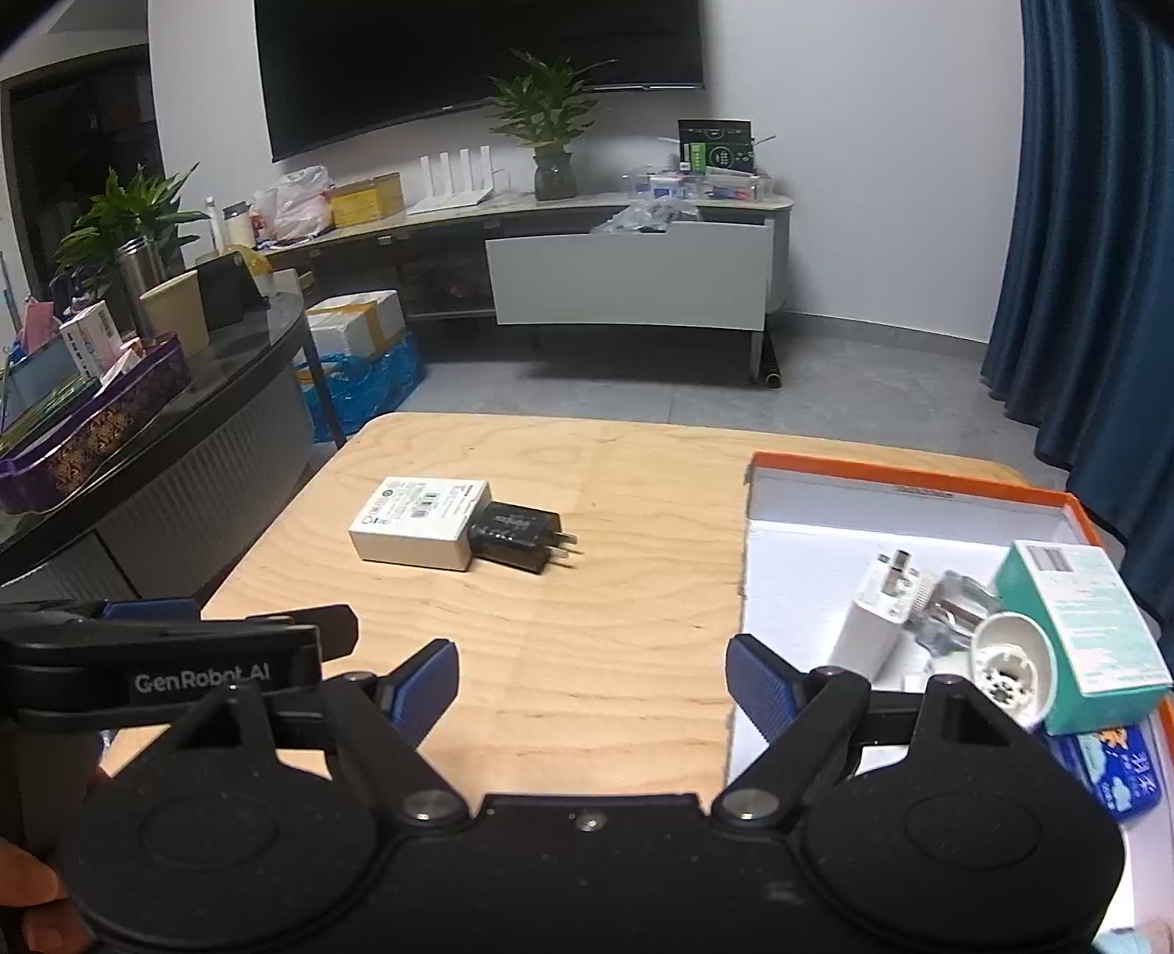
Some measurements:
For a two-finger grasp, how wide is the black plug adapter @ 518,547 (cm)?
3.6 cm
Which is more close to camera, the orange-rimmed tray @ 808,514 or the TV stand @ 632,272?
the orange-rimmed tray
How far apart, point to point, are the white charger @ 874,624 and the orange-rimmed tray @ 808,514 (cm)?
11.4 cm
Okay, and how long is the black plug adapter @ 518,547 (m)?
0.054 m
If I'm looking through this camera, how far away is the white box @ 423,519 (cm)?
31.0 cm
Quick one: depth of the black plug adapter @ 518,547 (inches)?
11.8 in
